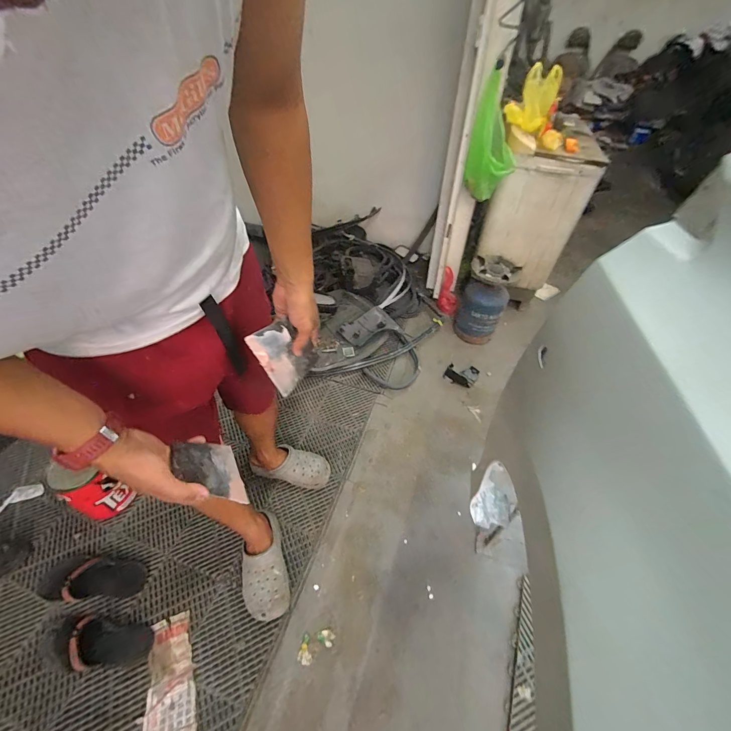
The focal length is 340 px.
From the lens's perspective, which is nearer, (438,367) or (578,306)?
(578,306)

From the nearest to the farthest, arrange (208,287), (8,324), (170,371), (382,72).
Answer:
(8,324) < (208,287) < (170,371) < (382,72)

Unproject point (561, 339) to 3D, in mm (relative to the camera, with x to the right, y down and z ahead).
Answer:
(285, -38, 495)

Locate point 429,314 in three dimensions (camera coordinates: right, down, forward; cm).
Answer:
(33.2, -26.5, 176.5)

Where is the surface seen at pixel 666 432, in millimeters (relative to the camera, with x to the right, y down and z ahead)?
(249, 55, 281)

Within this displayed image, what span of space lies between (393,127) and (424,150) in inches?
8.64

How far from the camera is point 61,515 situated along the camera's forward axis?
3.493ft

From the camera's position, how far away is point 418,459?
1.27m

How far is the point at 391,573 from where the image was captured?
100.5 centimetres

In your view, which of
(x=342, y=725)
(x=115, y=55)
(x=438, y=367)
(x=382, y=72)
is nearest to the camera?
(x=115, y=55)

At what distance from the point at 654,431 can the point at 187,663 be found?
1.12 meters

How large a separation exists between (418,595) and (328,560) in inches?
10.91

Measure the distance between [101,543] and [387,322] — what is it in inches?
51.14

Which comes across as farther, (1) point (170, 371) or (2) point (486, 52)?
(2) point (486, 52)

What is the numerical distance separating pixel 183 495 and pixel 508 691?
0.95m

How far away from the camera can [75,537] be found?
1.02 m

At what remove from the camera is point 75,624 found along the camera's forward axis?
0.85 metres

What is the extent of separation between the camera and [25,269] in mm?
230

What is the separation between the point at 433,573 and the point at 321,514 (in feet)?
1.24

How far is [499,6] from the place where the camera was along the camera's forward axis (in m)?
1.03

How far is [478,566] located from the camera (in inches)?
40.04

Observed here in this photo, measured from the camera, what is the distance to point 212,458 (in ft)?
1.75

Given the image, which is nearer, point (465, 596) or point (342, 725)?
point (342, 725)
